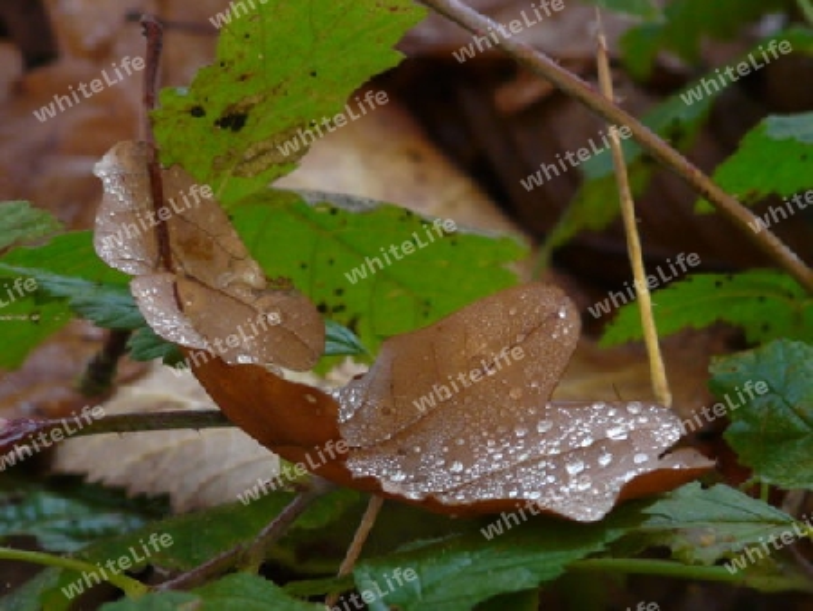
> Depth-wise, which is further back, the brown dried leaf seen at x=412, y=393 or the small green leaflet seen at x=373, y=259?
the small green leaflet
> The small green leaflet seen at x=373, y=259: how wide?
approx. 2.4 cm
